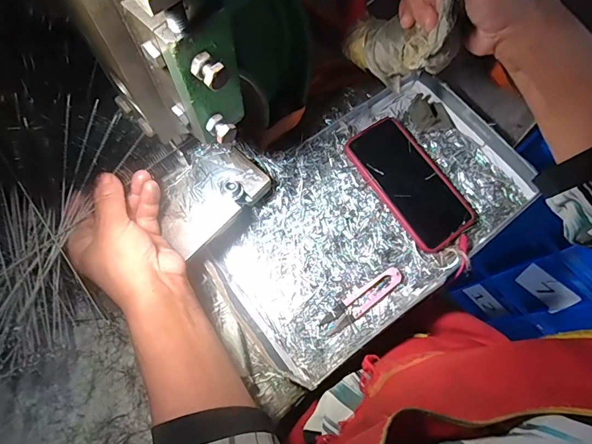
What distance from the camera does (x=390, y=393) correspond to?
299 mm

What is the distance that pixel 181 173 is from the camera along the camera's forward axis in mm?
381

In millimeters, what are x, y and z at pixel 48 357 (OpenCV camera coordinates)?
(-248, 137, 387)

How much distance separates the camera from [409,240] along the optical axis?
43.7cm

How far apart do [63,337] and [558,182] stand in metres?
0.484

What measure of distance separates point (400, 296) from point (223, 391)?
221 millimetres

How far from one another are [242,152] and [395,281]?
8.41 inches

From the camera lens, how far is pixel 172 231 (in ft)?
1.182

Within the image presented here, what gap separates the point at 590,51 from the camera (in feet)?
0.840

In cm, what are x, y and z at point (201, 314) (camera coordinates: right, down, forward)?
(-7.5, 7.3, 30.6)

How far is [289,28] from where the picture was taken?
1.167ft

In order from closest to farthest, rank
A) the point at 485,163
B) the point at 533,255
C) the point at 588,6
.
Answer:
the point at 485,163, the point at 588,6, the point at 533,255

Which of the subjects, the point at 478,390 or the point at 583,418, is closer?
the point at 583,418

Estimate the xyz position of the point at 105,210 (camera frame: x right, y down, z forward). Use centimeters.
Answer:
(-15.2, -0.9, 30.7)

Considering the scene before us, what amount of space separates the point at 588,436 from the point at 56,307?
1.434 feet

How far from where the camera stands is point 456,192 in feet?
1.488

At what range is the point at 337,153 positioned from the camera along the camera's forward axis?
45.4 cm

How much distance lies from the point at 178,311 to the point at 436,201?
30.7 cm

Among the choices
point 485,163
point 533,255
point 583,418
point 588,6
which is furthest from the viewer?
point 533,255

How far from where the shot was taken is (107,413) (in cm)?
37.4

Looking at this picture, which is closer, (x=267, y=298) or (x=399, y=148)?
(x=267, y=298)

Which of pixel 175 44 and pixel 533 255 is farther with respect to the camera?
pixel 533 255

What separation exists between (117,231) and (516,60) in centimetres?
31.6
